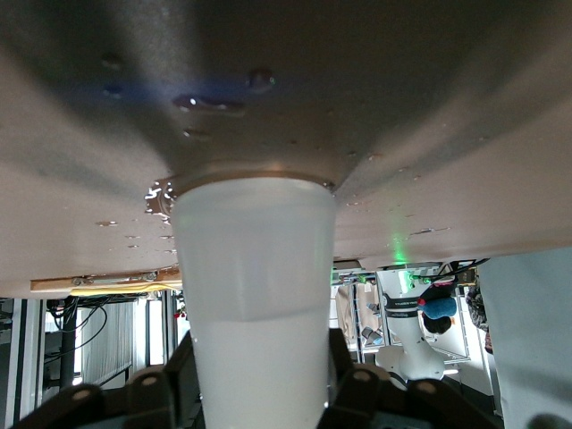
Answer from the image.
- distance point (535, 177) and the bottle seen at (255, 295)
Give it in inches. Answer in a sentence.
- In the real scene, point (535, 177) and the bottle seen at (255, 295) are separated by 5.6 in, point to point.
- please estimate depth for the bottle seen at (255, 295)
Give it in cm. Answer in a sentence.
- Looking through the camera, the bottle seen at (255, 295) is about 11.9 cm away.
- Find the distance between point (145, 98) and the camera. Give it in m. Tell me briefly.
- The distance from the camera to point (145, 98) is 0.070 m.
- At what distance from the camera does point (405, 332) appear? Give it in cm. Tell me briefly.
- Looking through the camera, point (405, 332) is about 118.0 cm away.
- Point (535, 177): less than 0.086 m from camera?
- No.
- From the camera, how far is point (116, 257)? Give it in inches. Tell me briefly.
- The range from the camera to point (116, 257) is 12.7 in.
